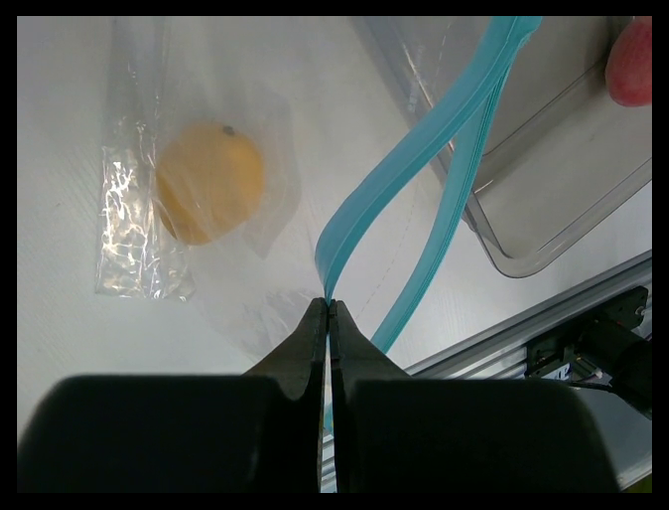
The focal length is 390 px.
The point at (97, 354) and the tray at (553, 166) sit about 47.0cm from each other.
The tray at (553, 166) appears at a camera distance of 40.2cm.
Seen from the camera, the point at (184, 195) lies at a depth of 29.4cm.
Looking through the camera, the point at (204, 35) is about 25.7cm away.
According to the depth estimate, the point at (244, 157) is 29.8cm from the camera.
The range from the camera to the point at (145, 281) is 31.2cm.
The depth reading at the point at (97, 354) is 32.3cm.
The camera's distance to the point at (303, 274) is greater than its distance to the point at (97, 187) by 8.4cm.
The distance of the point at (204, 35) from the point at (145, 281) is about 18.9cm.
